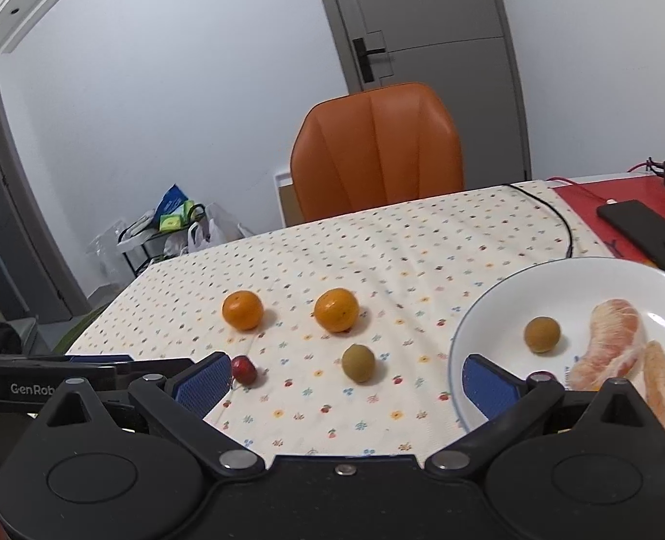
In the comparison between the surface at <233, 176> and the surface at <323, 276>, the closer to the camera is the surface at <323, 276>.
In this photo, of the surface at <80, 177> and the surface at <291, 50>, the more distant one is the surface at <80, 177>.
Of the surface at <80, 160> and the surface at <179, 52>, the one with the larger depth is the surface at <80, 160>.
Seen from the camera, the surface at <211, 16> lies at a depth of 5 feet.
